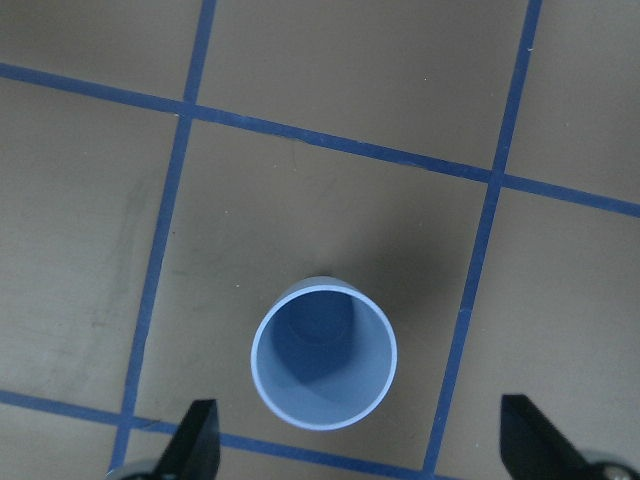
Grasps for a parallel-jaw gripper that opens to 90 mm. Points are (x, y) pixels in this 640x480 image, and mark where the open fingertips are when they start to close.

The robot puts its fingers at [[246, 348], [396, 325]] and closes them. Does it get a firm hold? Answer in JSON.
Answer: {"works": true}

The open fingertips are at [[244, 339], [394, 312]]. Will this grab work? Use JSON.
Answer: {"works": true}

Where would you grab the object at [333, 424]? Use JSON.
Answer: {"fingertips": [[247, 355], [397, 334]]}

